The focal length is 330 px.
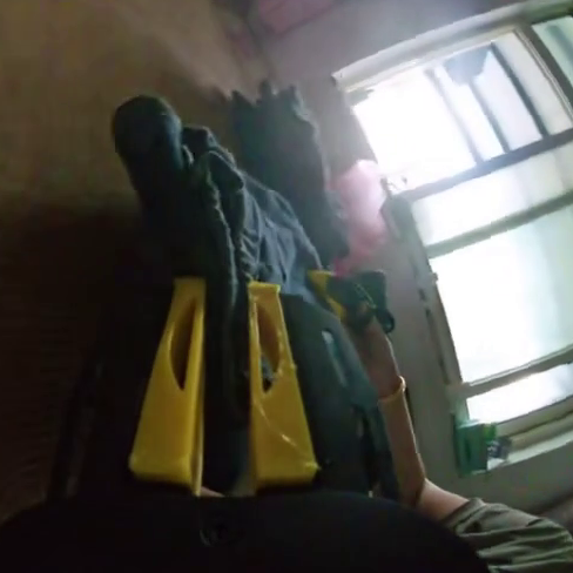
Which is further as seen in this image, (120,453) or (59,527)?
(120,453)

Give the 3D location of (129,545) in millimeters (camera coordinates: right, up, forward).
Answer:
(-24, -43, 41)

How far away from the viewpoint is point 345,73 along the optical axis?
1.584 m

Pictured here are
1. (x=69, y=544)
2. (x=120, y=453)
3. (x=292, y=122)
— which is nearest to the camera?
(x=69, y=544)

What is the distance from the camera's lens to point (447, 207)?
5.647 ft

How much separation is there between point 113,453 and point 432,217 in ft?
6.345

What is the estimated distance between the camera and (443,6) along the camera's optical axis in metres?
1.353

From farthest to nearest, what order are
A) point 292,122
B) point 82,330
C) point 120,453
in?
point 292,122, point 82,330, point 120,453

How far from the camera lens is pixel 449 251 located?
5.638ft

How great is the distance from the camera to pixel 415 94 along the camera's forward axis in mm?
1723

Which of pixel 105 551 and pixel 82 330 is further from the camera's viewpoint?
pixel 82 330

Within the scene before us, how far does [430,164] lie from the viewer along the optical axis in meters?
1.751

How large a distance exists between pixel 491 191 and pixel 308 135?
4.780 ft

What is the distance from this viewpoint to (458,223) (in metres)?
1.710

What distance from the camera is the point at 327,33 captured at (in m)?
1.550

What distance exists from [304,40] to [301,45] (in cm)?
3.7

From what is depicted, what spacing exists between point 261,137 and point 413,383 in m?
1.496

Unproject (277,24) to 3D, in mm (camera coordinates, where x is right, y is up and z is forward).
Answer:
(1, 1475, 1539)

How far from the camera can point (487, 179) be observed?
164.3cm

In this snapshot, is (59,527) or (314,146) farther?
(314,146)

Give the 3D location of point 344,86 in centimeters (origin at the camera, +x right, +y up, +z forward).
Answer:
(34.9, 108.4, 163.1)

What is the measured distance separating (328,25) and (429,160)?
954mm
